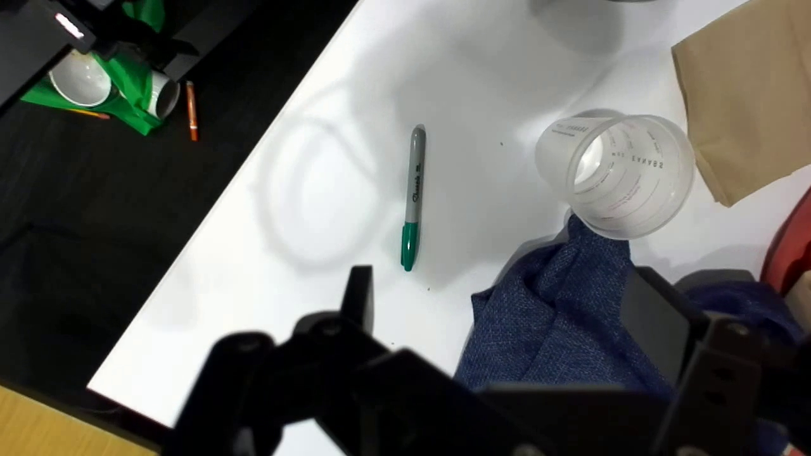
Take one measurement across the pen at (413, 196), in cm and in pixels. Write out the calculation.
Physical span ≈ 13.7 cm
Opposite edges: (407, 270), (419, 125)
Span in pixels = sqrt((419 - 407)^2 + (270 - 125)^2) = 145 px
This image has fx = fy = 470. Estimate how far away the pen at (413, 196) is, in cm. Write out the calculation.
Depth = focal length * physical span / span in pixels = 470 * 13.7 / 145 = 44.4 cm
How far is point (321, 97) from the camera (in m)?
0.398
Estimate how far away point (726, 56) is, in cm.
42.5
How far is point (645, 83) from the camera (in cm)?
42.8
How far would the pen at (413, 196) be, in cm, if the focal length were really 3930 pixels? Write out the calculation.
Depth = focal length * physical span / span in pixels = 3930 * 13.7 / 145 = 371.3 cm
